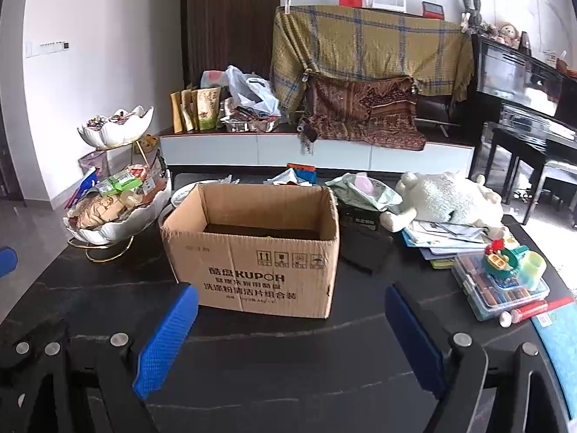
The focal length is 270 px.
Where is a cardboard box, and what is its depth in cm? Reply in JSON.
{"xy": [233, 240], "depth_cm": 31.5}
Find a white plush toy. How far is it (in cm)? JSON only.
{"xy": [436, 198], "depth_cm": 50.5}
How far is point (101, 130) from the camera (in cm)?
43.7
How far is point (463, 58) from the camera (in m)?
1.190
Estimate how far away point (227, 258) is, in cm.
33.1
